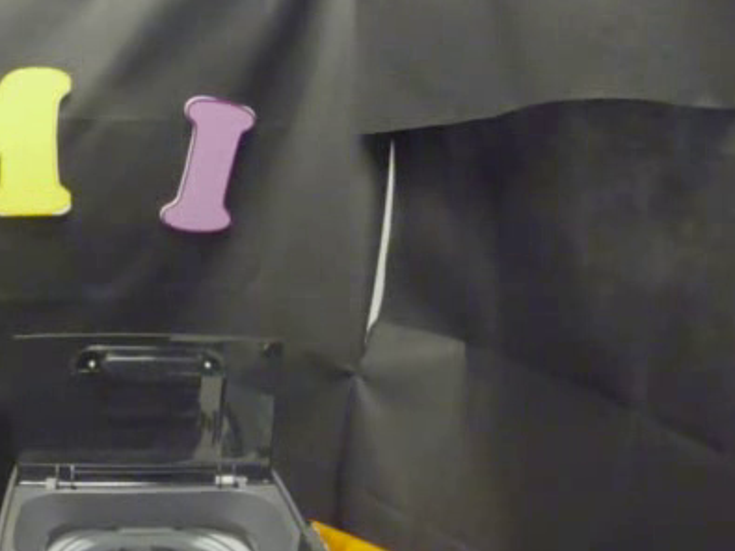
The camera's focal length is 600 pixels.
distance camera pixel column 616, row 241
[1] 0.75 meters [2] 0.36 meters
[1]
Work out how far pixel column 596, row 192 is from the camera's viewpoint.
[1] 0.77 meters [2] 6.42 meters [3] 1.57 meters [4] 3.17 meters
[1]
distance from pixel column 616, row 241 to pixel column 404, row 17?
[1] 0.59 meters [2] 1.22 meters
[1]
Does pixel column 462, row 218 or pixel column 62, row 429 sit farther from the camera?
[1] pixel column 62, row 429 [2] pixel column 462, row 218
[2]
